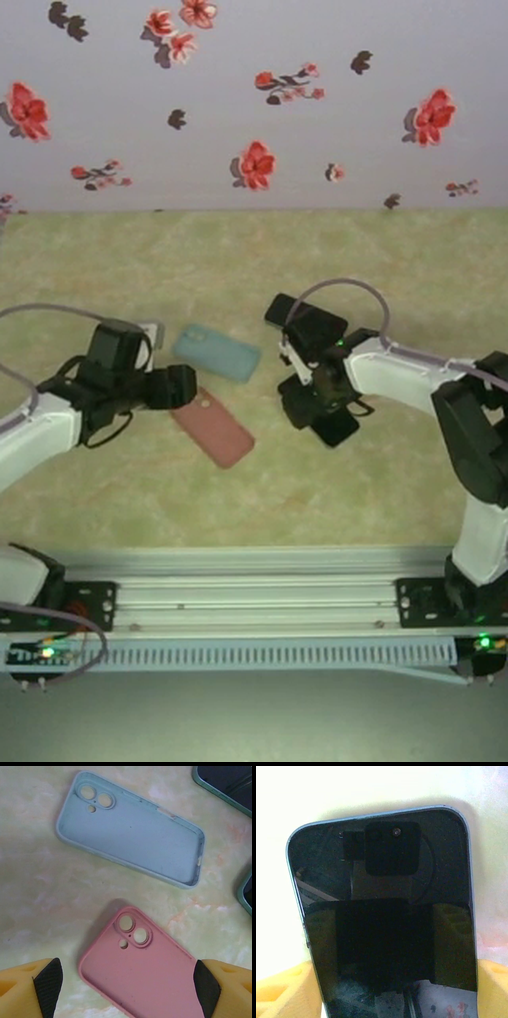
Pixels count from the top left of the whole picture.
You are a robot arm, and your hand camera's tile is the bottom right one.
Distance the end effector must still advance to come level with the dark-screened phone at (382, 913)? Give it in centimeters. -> 0.5 centimeters
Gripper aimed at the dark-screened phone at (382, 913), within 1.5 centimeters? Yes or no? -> No
